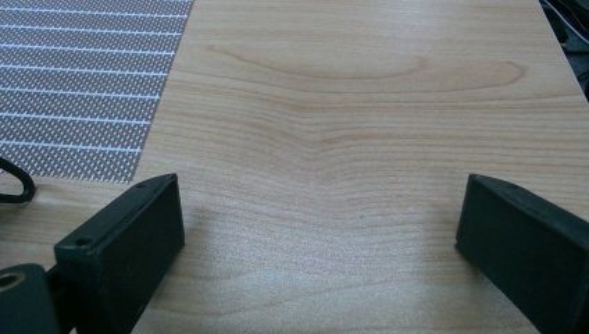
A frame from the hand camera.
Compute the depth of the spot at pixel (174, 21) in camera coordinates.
approx. 146 mm

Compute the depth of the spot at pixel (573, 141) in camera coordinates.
approx. 115 mm

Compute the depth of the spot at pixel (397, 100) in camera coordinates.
approx. 124 mm

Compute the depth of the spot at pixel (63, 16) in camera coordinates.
approx. 147 mm

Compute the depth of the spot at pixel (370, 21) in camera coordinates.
approx. 146 mm

